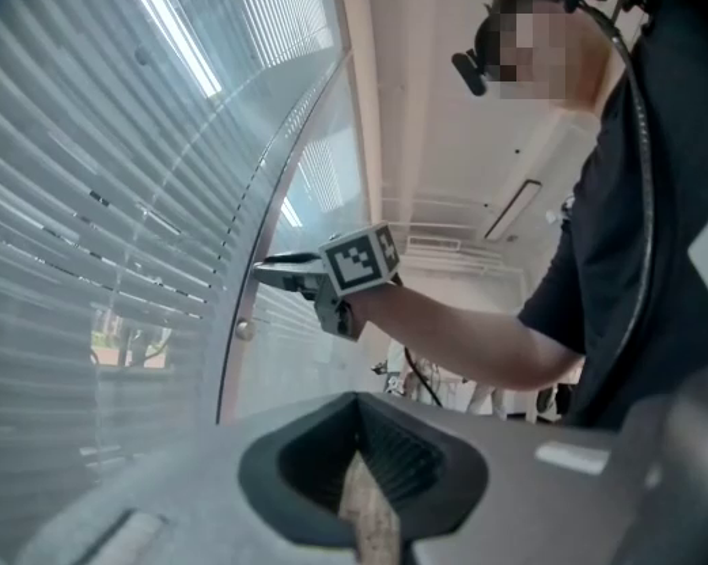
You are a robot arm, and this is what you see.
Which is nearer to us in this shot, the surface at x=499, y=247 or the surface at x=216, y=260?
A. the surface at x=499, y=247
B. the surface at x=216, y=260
B. the surface at x=216, y=260
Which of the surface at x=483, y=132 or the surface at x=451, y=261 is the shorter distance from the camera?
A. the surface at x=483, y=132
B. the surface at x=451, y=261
A. the surface at x=483, y=132
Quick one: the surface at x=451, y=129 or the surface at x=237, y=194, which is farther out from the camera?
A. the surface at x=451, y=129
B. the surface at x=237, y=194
A. the surface at x=451, y=129
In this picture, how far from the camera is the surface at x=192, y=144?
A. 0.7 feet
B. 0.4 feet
A. 0.7 feet
